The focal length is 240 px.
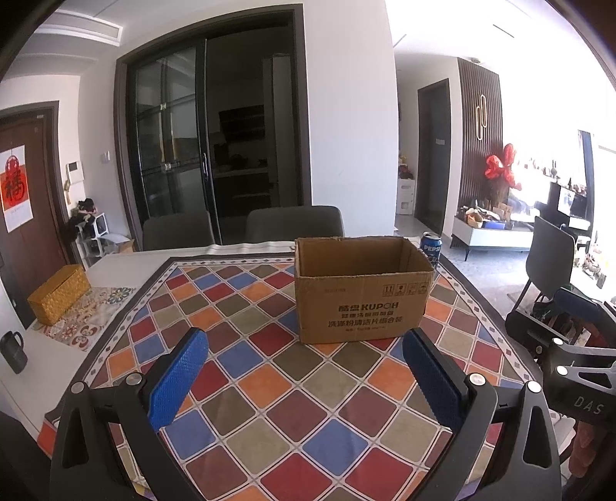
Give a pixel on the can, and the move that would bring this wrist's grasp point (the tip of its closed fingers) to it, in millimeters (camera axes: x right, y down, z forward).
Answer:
[431, 249], offset (338, -70, 438)

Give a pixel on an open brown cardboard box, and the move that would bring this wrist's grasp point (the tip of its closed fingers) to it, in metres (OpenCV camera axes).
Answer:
[362, 293], offset (0.089, 0.013, 0.226)

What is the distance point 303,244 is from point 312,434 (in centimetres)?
34.3

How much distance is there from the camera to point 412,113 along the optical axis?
113.93 inches

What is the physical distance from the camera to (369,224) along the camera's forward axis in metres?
1.61

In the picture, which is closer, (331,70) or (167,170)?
(331,70)

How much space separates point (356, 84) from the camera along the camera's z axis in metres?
1.16

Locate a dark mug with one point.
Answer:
(14,353)

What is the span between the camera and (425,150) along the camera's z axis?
9.598ft

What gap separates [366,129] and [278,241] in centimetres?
101.7

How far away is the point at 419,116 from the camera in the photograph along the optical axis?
2.70 meters

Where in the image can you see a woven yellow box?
[60, 295]

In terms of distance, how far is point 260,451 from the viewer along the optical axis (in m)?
0.23

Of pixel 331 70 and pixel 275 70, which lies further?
pixel 275 70

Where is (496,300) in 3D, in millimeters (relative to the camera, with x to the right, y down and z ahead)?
(1628, 322, 1513)

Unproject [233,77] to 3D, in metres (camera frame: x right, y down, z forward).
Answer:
(-0.584, -1.513, 1.439)

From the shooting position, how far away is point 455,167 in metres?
2.16

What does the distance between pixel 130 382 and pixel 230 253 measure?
759mm

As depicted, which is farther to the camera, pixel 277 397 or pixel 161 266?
pixel 161 266

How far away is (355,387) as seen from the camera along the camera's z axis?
1.076ft

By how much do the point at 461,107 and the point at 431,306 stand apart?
2.56m
